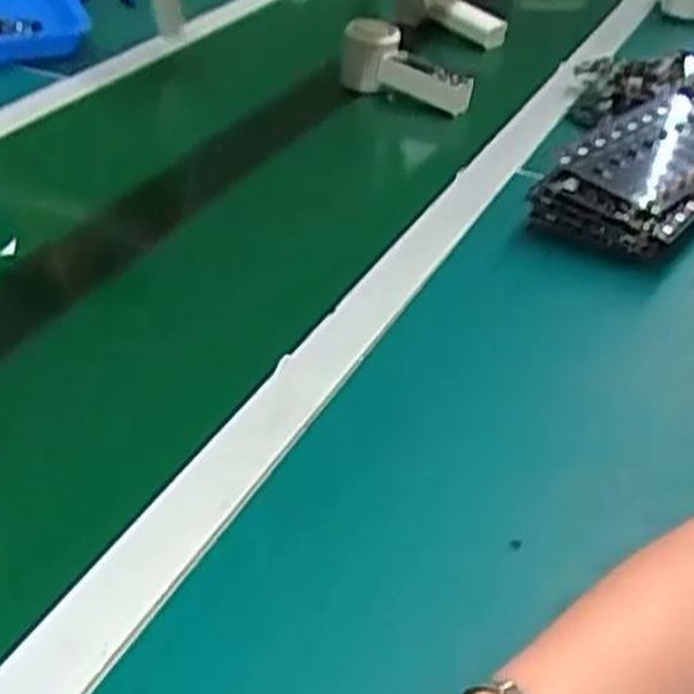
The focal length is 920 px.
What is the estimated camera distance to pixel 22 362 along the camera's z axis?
163.3cm

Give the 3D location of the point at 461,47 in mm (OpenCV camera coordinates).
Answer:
(141, -371, 1183)

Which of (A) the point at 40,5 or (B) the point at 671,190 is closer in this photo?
(B) the point at 671,190

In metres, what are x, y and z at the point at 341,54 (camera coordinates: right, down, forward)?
(-0.007, -0.305, 0.990)

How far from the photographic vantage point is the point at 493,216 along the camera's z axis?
74.6cm

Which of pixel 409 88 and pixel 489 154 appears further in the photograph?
pixel 409 88

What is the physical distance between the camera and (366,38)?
0.97 meters

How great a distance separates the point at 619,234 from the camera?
2.267 ft

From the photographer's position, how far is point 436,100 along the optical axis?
3.088 ft

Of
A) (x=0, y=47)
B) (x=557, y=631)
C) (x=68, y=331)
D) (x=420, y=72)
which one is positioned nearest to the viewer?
(x=557, y=631)

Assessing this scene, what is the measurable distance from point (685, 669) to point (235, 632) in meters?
0.26

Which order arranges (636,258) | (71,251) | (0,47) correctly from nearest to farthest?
(636,258)
(0,47)
(71,251)

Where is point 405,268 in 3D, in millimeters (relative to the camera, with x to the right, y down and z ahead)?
(45, -60, 718)

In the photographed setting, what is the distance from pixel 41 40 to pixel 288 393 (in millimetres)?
753

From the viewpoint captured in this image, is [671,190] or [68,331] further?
[68,331]

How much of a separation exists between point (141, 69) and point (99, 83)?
11.2 cm

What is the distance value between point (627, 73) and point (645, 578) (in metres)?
0.71

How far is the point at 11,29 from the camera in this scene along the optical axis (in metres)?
1.09

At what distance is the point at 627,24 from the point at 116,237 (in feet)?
2.37

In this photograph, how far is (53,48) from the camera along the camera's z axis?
1.13 metres

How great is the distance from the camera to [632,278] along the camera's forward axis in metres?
0.68

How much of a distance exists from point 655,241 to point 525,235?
0.09 metres

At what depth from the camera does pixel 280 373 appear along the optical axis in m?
0.57
